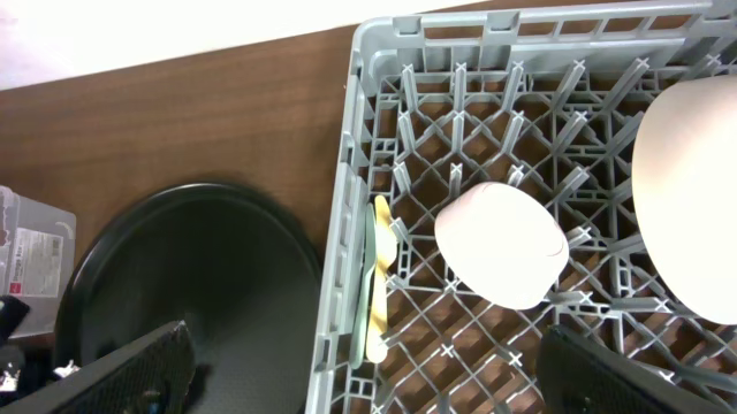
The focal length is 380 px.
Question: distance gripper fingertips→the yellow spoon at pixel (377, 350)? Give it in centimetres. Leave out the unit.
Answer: 30.4

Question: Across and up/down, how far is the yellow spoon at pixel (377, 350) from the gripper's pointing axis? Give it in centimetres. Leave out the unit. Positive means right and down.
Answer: 1.0, 21.8

